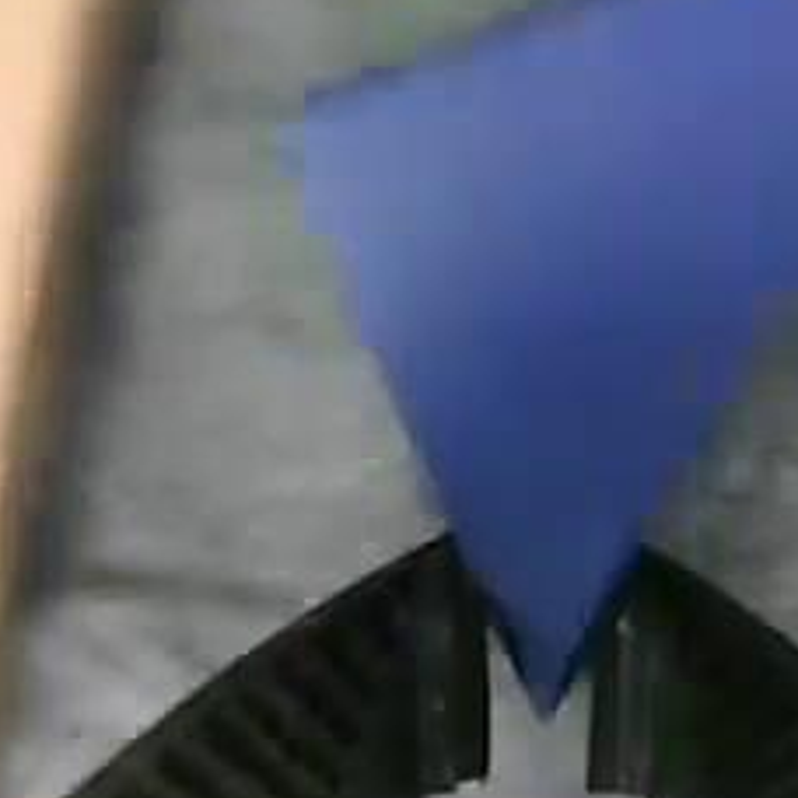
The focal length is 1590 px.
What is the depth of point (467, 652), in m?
0.114
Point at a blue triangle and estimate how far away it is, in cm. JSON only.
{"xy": [572, 204], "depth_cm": 10.4}
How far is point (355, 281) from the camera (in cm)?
10.7
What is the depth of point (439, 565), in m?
0.115
